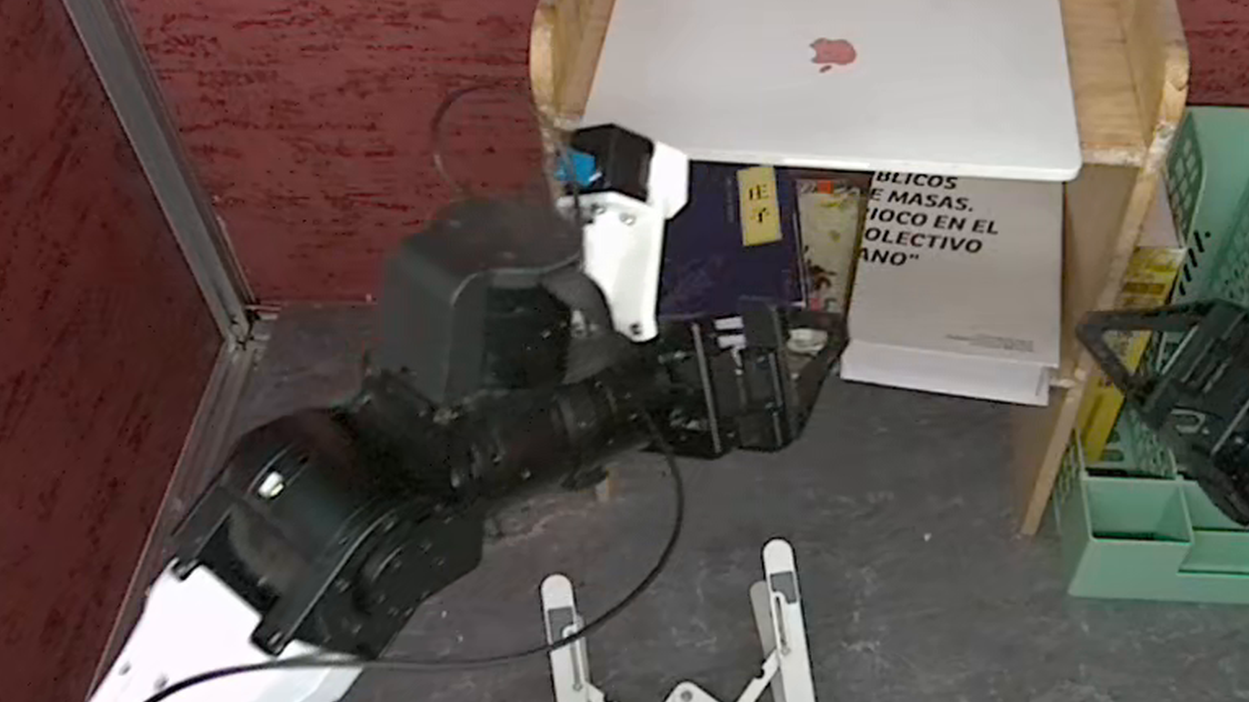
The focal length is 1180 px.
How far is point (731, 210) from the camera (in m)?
0.969
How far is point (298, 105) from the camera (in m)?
1.084
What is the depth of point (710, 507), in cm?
108.4
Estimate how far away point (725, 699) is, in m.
0.888
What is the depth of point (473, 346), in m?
0.417
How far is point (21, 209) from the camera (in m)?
0.909
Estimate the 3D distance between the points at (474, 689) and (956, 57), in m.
0.612
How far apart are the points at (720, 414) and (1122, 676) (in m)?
0.607
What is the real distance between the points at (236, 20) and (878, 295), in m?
0.602
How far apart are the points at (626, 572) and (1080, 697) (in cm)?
39.6
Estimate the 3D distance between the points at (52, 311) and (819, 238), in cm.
62.0
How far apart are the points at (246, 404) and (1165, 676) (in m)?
0.894
